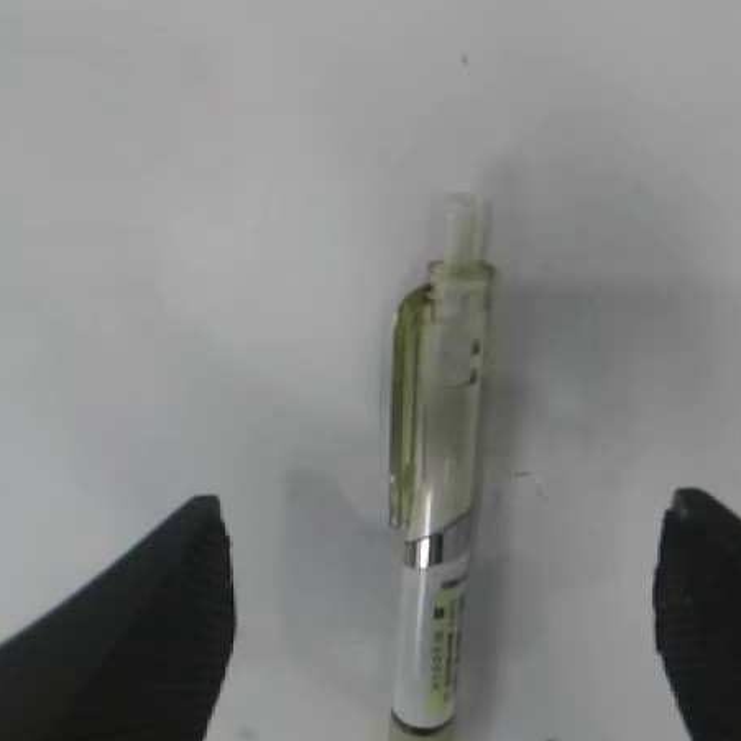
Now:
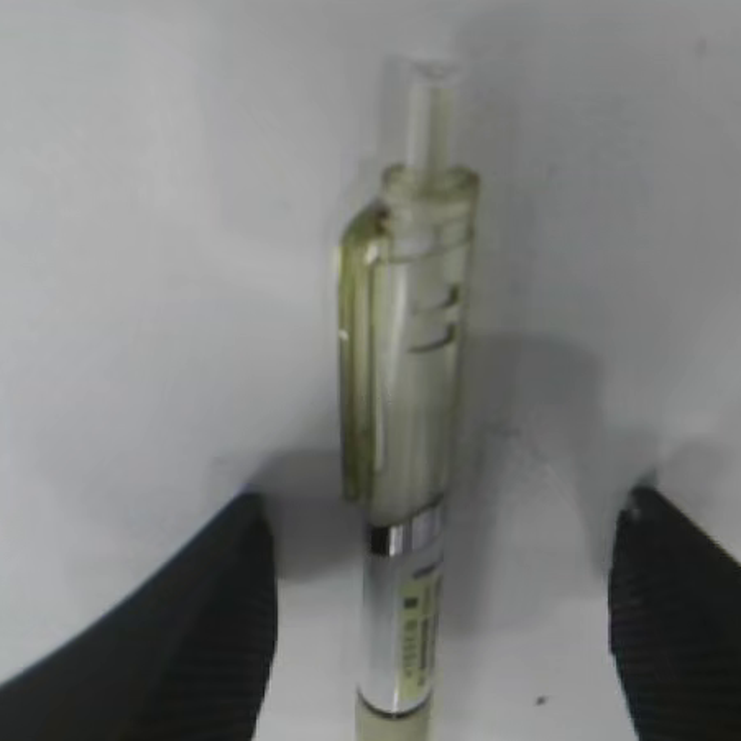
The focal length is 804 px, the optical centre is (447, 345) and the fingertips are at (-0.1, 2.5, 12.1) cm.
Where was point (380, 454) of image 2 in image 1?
[419, 477]
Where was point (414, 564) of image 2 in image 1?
[443, 575]
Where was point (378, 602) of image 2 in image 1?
[412, 613]
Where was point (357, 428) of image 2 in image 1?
[403, 461]
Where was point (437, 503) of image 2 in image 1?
[463, 518]
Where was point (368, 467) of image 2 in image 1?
[409, 495]
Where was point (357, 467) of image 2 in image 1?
[401, 499]
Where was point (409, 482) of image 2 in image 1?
[441, 498]
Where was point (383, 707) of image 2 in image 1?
[411, 721]
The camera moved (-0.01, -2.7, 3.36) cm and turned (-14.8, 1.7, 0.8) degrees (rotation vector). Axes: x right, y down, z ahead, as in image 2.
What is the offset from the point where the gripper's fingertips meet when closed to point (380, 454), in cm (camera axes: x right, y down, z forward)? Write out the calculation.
Same point in image 1: (419, 477)
Lens distortion: small
Without the rotation = (419, 477) rotated by (14.8, -1.7, -0.8) degrees = (396, 268)
Parallax in y = 268 − 454 = -186 px
Pixels from centre = 268 − 345 = -77 px
Depth = (focal length × move down − pixels from centre × move ahead) ÷ parallax = (804 × (-2.7) − (-77) × 3.36) ÷ (-186) = (-2170.8 − (-258.72)) ÷ (-186) = -1912.08 ÷ (-186) = 10.3 cm
Right of the camera = (x − centre x) × depth ÷ focal length = (380 − 447) × 10.3 ÷ 804 = -0.9 cm
Down from the camera = (y − centre y) × depth ÷ focal length = (454 − 345) × 10.3 ÷ 804 = 1.4 cm
From the fingertips = (right, down, depth) − fingertips = (-0.9, 1.4, 10.3) − (-0.1, 2.5, 12.1) = (-0.8, -1.1, -1.8) cm
Between the fingers? maybe
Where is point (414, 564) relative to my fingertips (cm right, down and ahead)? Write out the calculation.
Same point in image 1: (443, 575)
Lens distortion: small
Without the rotation = (443, 575) rotated by (14.8, -1.7, -0.8) degrees = (421, 362)
Parallax in y = 362 − 564 = -202 px
Pixels from centre = 362 − 345 = 17 px
Depth = (focal length × move down − pixels from centre × move ahead) ÷ parallax = (804 × (-2.7) − 17 × 3.36) ÷ (-202) = (-2170.8 − 57.12) ÷ (-202) = -2227.92 ÷ (-202) = 11.0 cm
Right of the camera = (x − centre x) × depth ÷ focal length = (414 − 447) × 11.0 ÷ 804 = -0.5 cm
Down from the camera = (y − centre y) × depth ÷ focal length = (564 − 345) × 11.0 ÷ 804 = 3.0 cm
From the fingertips = (right, down, depth) − fingertips = (-0.5, 3.0, 11.0) − (-0.1, 2.5, 12.1) = (-0.4, 0.5, -1.1) cm
Between the fingers? yes
